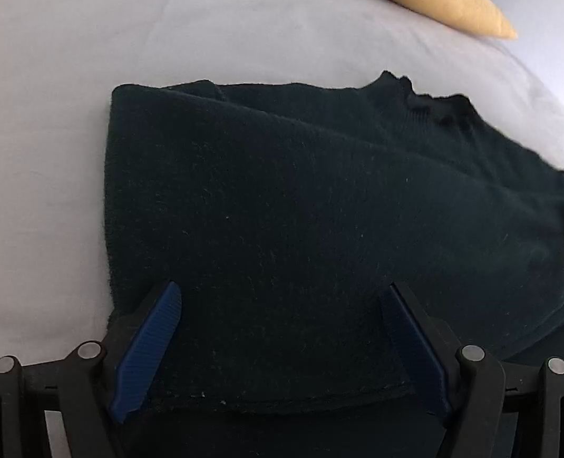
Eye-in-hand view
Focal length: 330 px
point <387, 65> range from camera (centimeters):
30.5
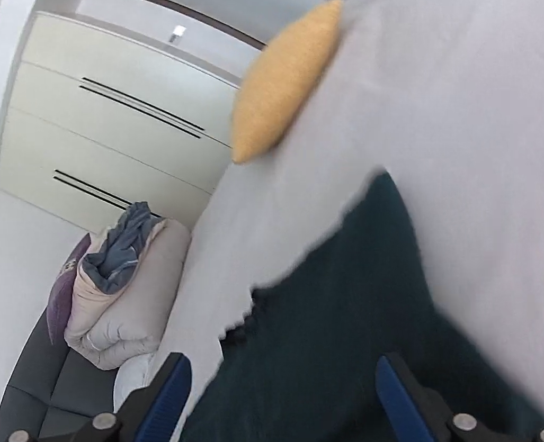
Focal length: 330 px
point <125, 97> range from camera (centimeters):
207.2
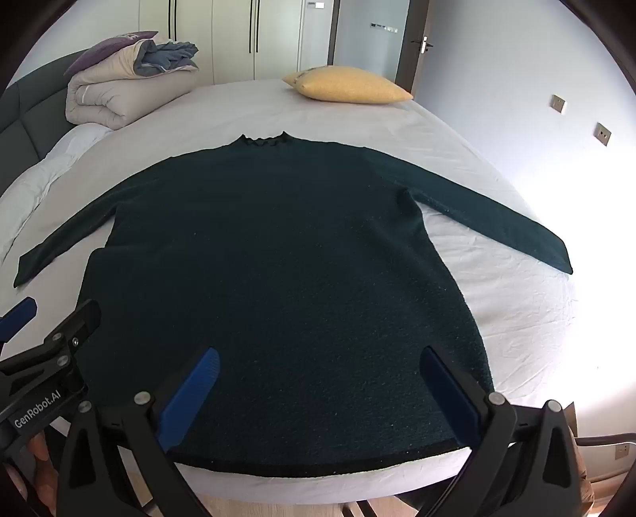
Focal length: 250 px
point <422, 219> range from camera (centimeters):
29.9
